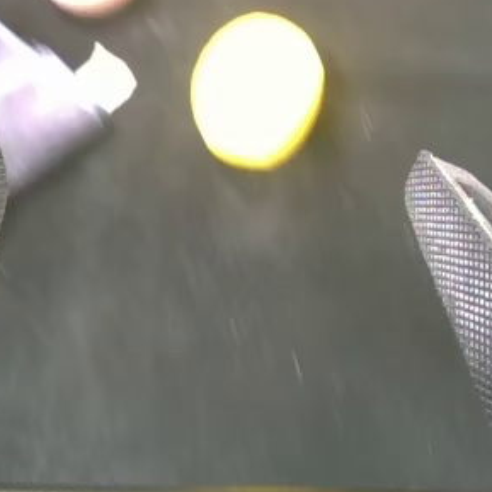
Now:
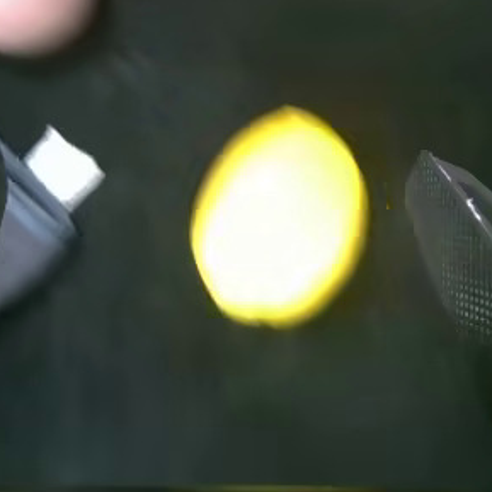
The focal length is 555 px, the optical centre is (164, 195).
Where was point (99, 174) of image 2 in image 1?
[133, 84]
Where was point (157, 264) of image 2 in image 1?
[168, 147]
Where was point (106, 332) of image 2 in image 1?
[122, 194]
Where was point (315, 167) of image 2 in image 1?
[281, 36]
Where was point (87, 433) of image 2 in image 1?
[97, 271]
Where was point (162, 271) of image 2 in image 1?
[171, 152]
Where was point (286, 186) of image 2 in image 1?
[260, 44]
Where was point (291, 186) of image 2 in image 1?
[263, 44]
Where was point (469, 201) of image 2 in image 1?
on the gripper
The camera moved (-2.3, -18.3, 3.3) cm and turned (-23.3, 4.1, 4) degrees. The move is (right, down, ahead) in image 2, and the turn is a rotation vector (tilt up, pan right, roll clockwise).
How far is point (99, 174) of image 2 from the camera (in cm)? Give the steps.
Match in image 1: (133, 84)
Lens distortion: small
Corrected for the turn = (133, 84) rotated by (23.3, -4.1, -4) degrees = (64, -185)
Parallax in y = -185 − 174 = -359 px
Pixels from centre = -185 − 195 = -380 px
Depth = (focal length × move down − pixels from centre × move ahead) ÷ parallax = (555 × (-18.3) − (-380) × 3.3) ÷ (-359) = (-10156.5 − (-1254)) ÷ (-359) = -8902.5 ÷ (-359) = 24.8 cm
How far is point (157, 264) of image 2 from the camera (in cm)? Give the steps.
Match in image 1: (168, 147)
Lens distortion: small
Corrected for the turn = (168, 147) rotated by (23.3, -4.1, -4) degrees = (113, -102)
Parallax in y = -102 − 264 = -366 px
Pixels from centre = -102 − 195 = -297 px
Depth = (focal length × move down − pixels from centre × move ahead) ÷ parallax = (555 × (-18.3) − (-297) × 3.3) ÷ (-366) = (-10156.5 − (-980.1)) ÷ (-366) = -9176.4 ÷ (-366) = 25.1 cm
